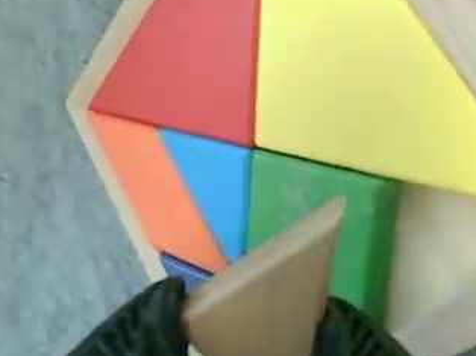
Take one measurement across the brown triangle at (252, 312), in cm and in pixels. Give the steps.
Real size ≈ 2.2 cm
Edges: (186, 300), (316, 325)
Size in the image = √((316 − 186)² + (325 − 300)²) = 132 px
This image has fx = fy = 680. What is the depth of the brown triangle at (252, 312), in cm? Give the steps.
Distance from the camera = focal length × real size / size in the image = 680 × 2.2 / 132 = 11.3 cm
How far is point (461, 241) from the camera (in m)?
0.133
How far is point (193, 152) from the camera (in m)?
0.173
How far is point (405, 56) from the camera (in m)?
0.129
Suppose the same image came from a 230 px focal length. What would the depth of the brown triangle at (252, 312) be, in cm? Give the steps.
Distance from the camera = focal length × real size / size in the image = 230 × 2.2 / 132 = 3.8 cm
